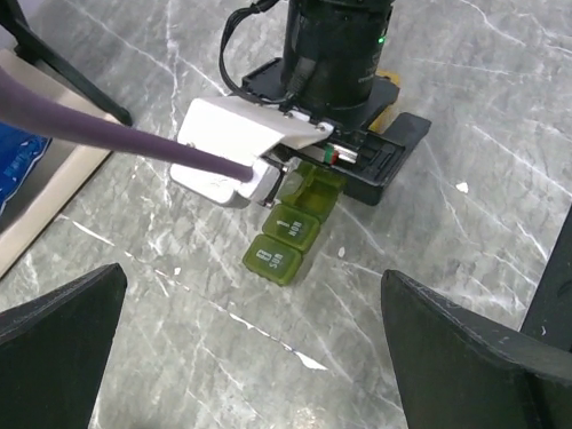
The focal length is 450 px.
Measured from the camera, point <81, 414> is 116 mm away.
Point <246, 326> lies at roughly 347 mm from the camera.
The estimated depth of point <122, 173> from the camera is 449 mm.
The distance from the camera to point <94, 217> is 434 mm.
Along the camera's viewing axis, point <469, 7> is 429 mm out.
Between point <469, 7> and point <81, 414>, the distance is 460 mm.
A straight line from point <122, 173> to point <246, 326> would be 213 mm long.
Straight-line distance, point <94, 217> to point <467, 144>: 347 mm.
